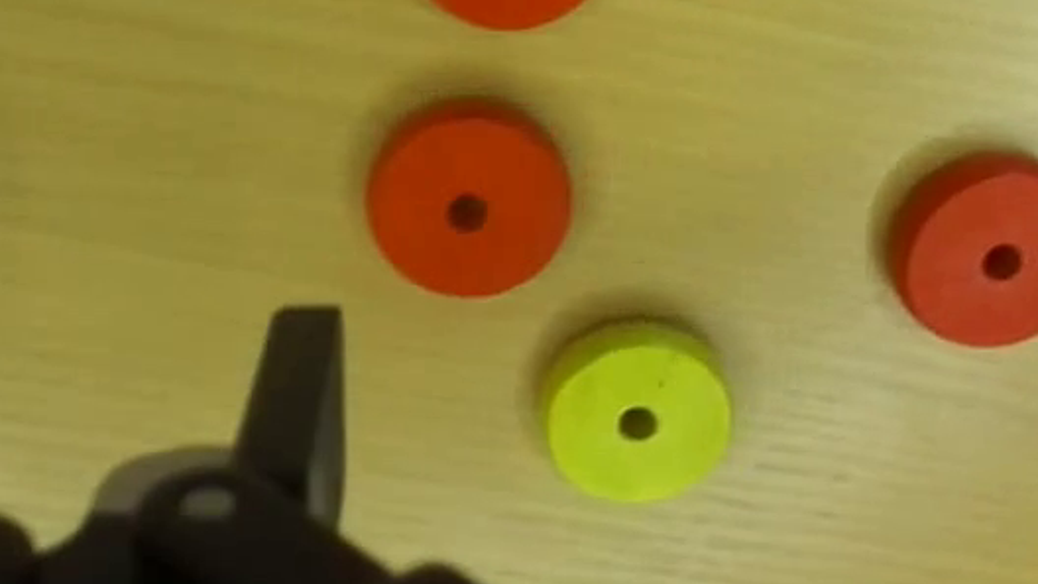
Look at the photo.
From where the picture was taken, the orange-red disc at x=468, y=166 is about 10 inches away.
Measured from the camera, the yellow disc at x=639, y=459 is 11 inches away.
